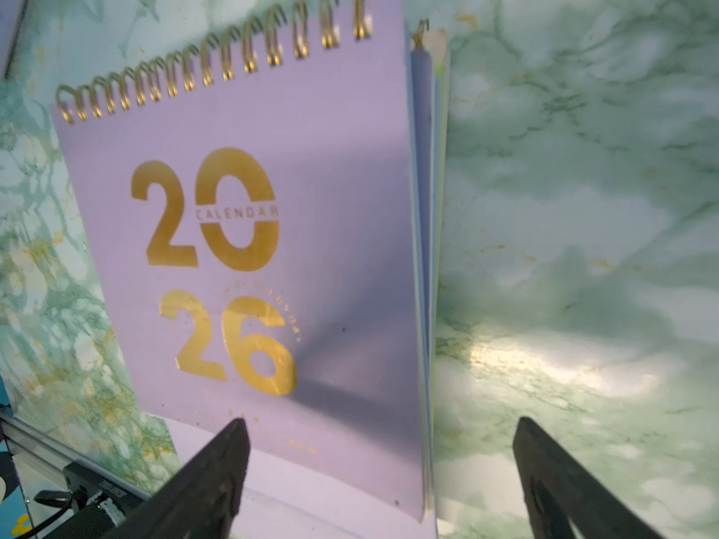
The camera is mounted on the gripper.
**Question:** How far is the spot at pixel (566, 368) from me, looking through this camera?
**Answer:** 124mm

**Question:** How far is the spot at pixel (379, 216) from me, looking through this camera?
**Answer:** 80mm

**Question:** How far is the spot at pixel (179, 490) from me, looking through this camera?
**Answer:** 76mm

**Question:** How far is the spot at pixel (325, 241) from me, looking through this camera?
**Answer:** 89mm

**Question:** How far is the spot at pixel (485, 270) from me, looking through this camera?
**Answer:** 130mm

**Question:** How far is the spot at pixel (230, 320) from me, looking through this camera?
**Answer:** 117mm

